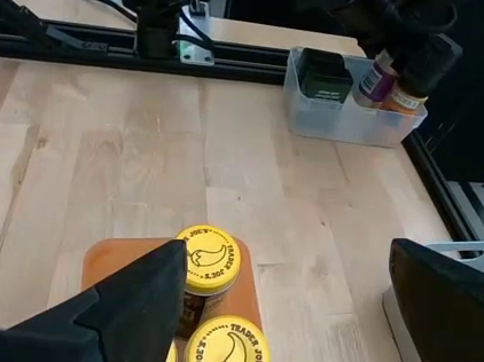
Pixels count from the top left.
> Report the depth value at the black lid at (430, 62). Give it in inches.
16.4 in
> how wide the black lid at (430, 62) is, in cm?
4.0 cm
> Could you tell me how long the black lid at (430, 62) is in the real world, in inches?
3.0 in
